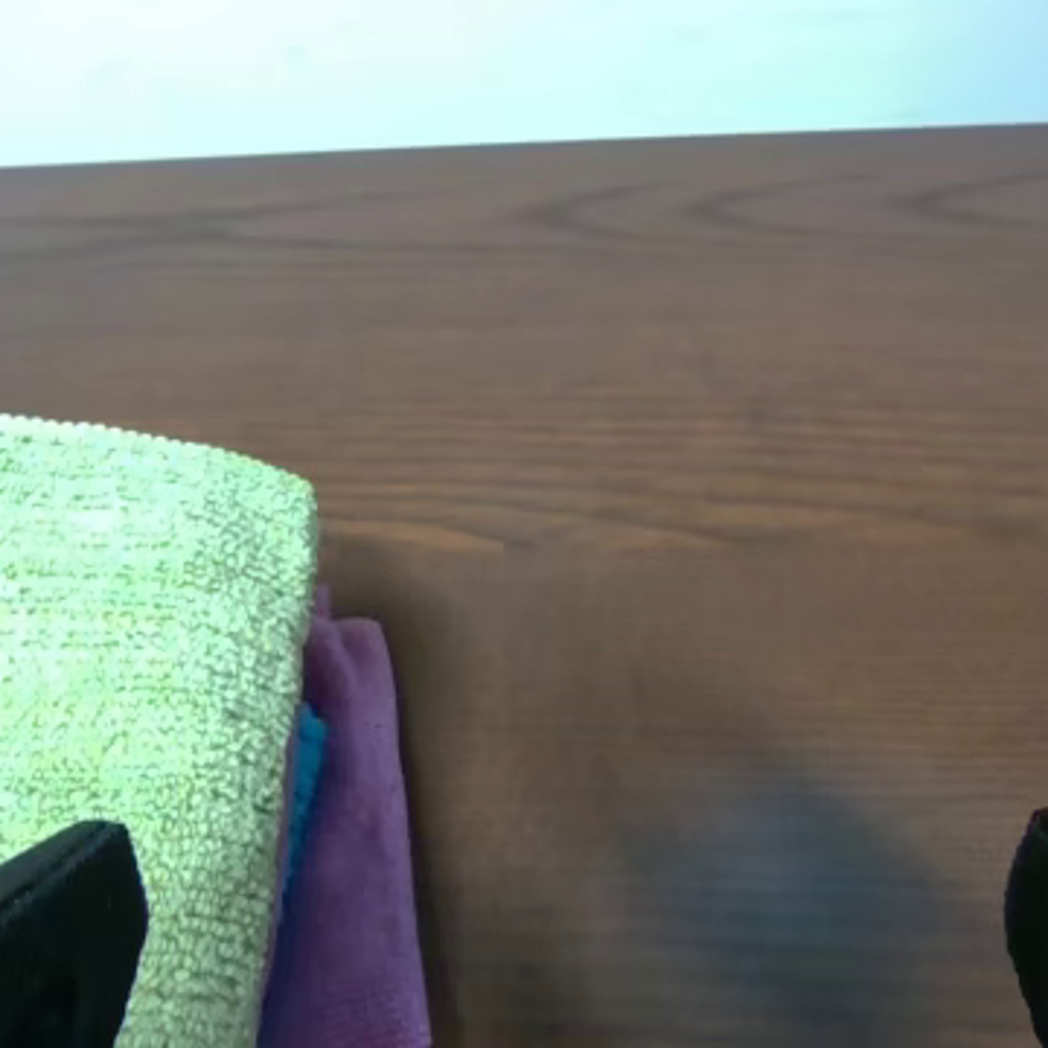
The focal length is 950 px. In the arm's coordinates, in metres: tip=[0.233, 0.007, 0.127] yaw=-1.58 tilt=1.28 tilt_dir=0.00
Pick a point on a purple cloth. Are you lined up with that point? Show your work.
Purple cloth: pixel (347, 991)
Spot straight below the gripper: below the picture
Offset right in the picture ≈ -0.046 m
Offset up in the picture ≈ 0.031 m
Picture right, in the arm's axes = (cos(yaw), sin(yaw)) = (cos(-1.58), sin(-1.58)) = (-0.009, -1.000)
Picture up, in the arm's axes = (-sin(yaw), cos(yaw)) = (1.000, -0.009)
Move = offset right × picture right + offset up × picture up = -0.046 × (-0.009, -1.000) + 0.031 × (1.000, -0.009) = (0.031, 0.046) m
Goal = tip + move = (0.233, 0.007) + (0.031, 0.046) = (0.264, 0.053) m
Distance to move = √(0.031² + 0.046²) = 0.055 m
Lined up (within 0.02 m)? 0.055 ≥ 0.02, so no
